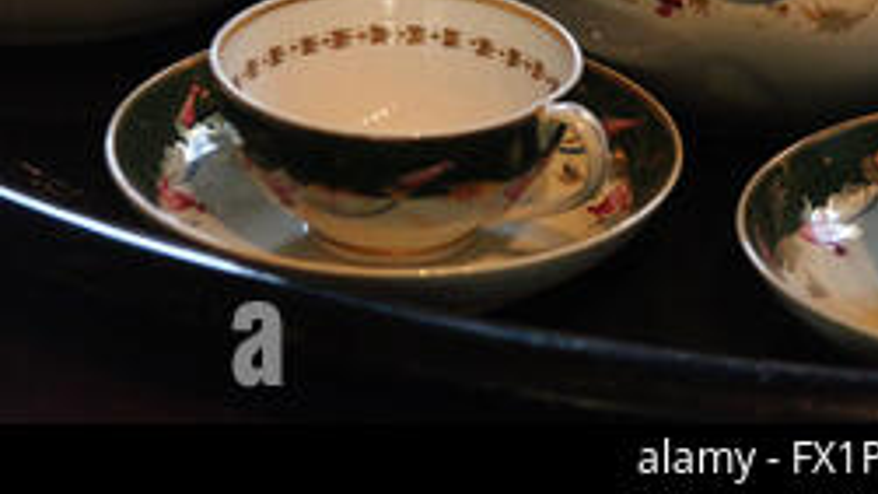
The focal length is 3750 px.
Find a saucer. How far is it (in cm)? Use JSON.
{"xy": [865, 257], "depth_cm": 99.4}
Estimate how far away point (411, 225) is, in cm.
95.6
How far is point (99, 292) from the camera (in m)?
0.952
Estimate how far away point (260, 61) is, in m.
0.993
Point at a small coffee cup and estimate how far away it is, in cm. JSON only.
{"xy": [407, 113], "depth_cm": 101.2}
